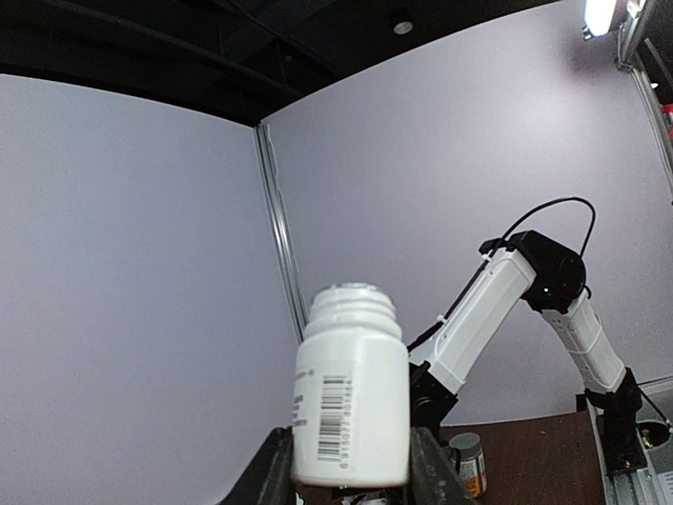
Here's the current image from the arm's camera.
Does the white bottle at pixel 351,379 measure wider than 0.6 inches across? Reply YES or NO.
YES
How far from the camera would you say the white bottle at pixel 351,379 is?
about 3.3 inches
